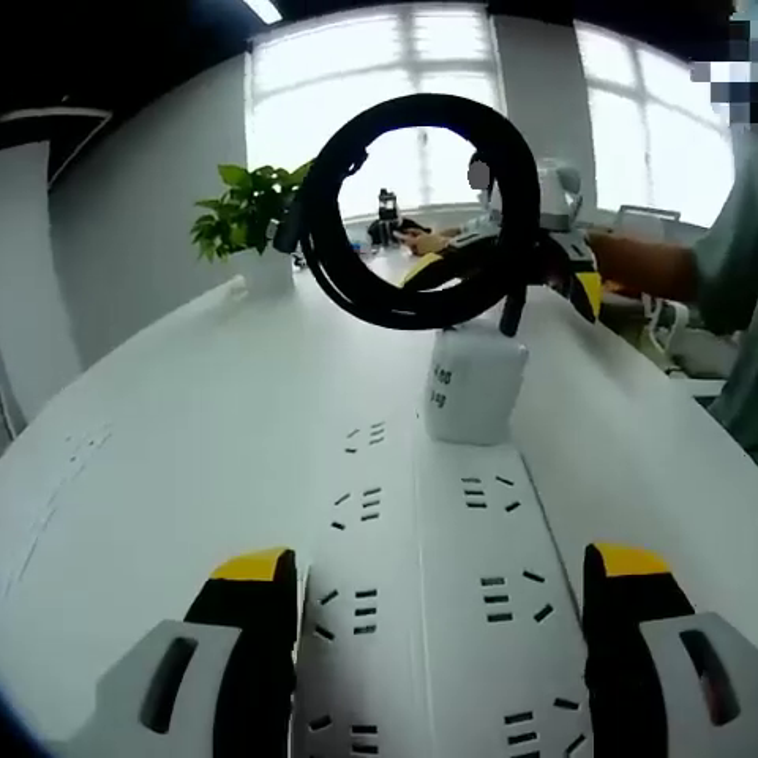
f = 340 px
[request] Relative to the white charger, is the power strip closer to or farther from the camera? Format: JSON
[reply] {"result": "closer"}
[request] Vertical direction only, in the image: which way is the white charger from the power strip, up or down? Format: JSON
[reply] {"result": "up"}
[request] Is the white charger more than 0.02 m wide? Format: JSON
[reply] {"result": true}
